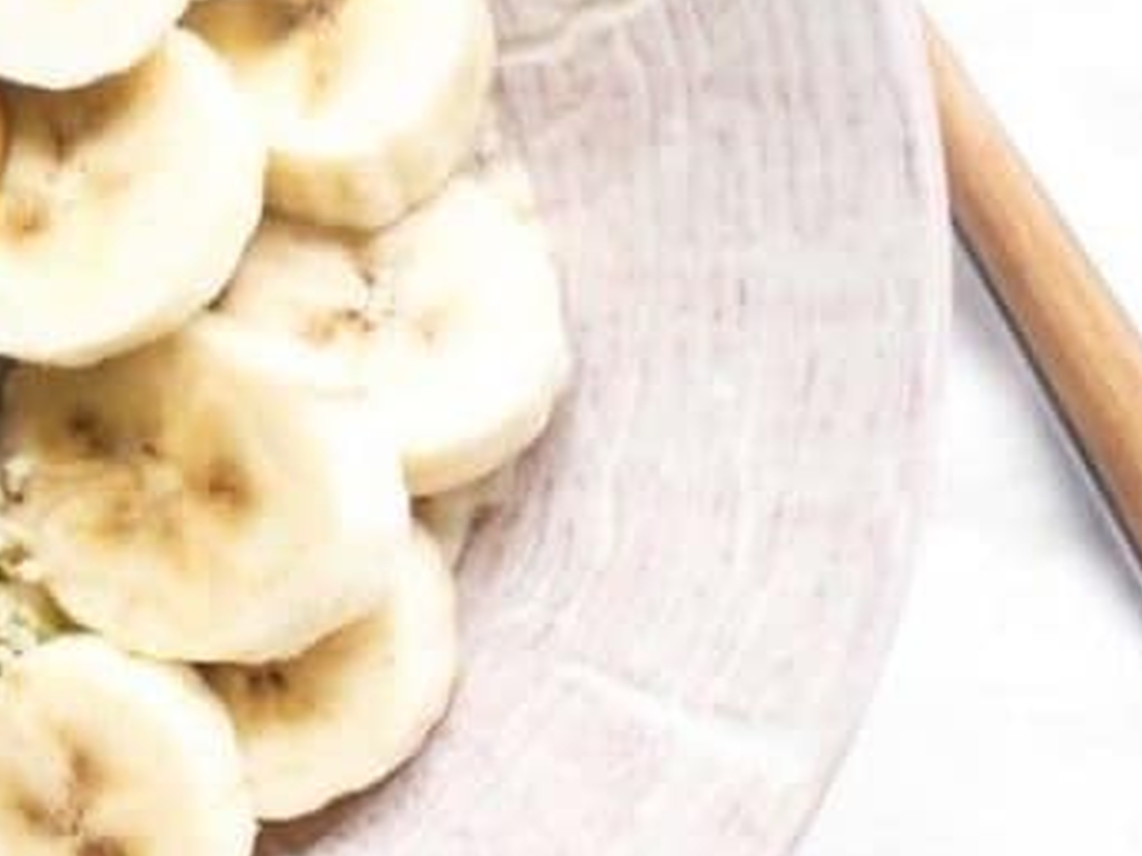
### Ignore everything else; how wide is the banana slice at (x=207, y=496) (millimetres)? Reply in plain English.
I'd say 39 mm.

